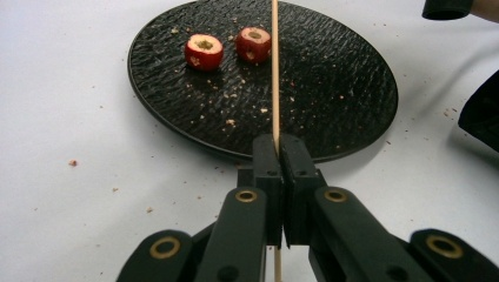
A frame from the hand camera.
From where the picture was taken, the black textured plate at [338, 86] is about 20.9 centimeters away.
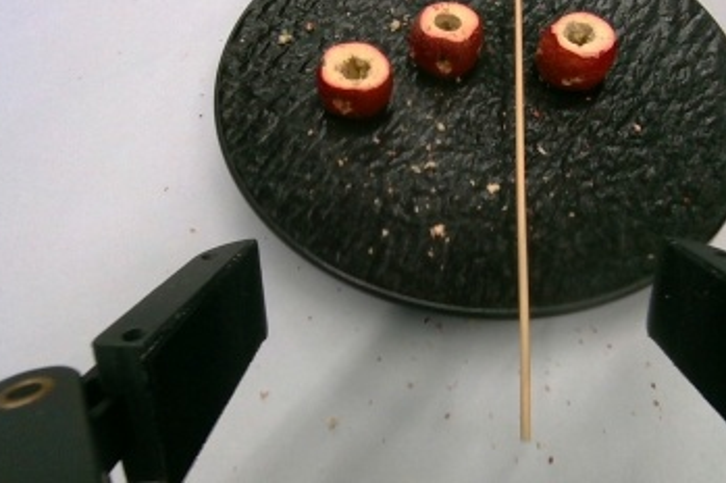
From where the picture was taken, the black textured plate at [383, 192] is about 16.4 centimeters away.
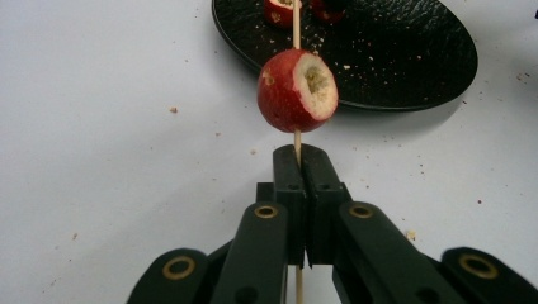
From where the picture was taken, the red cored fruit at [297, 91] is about 7.9 centimeters away.
